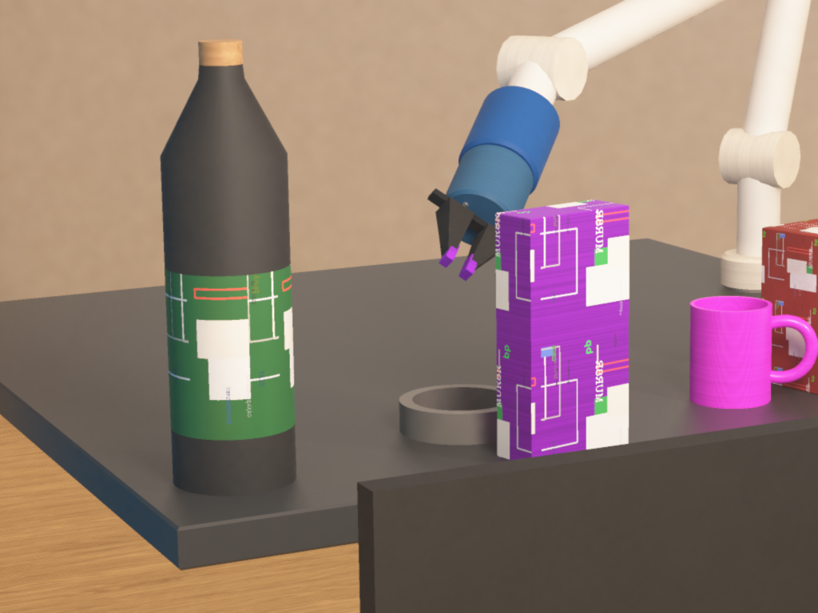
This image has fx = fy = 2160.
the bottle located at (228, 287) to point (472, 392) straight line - 0.30 metres
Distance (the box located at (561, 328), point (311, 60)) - 4.01 metres
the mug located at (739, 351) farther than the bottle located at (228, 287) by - 0.24 metres
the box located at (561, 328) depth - 1.55 metres
